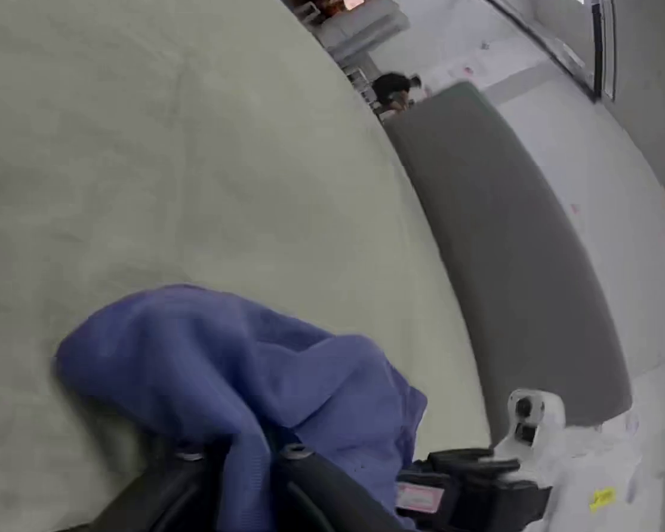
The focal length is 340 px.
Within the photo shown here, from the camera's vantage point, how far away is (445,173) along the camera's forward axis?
1301 millimetres

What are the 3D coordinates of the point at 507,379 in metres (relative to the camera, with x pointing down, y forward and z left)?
(0.335, 0.961, -0.563)

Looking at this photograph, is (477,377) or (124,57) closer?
(124,57)

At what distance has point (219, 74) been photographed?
24.2cm

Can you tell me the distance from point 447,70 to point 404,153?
7722 millimetres

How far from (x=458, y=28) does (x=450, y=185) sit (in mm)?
7821

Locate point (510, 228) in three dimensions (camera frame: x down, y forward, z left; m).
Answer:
(-0.129, 1.104, -0.627)

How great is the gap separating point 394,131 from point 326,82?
86.7 centimetres

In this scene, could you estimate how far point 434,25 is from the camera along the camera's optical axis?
6.398 m

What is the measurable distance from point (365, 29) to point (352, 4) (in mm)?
1239

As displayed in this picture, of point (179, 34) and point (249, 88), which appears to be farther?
point (249, 88)

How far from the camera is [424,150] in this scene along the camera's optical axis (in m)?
1.388

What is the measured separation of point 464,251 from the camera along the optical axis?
116.8 cm

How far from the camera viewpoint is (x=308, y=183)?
0.313m

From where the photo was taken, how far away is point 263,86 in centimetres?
32.0

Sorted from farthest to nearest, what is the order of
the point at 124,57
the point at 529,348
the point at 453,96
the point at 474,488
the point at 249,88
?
the point at 453,96 > the point at 529,348 > the point at 249,88 > the point at 474,488 > the point at 124,57

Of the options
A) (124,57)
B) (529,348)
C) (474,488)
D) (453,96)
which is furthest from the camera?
(453,96)

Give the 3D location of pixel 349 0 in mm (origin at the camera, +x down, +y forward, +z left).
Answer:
(-5614, 5929, -749)

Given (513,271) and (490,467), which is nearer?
(490,467)

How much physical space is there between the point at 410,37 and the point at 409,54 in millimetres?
443

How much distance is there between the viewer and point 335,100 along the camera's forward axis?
69.2 cm

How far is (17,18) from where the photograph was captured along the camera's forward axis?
83mm

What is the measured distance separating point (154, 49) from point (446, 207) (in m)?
1.215
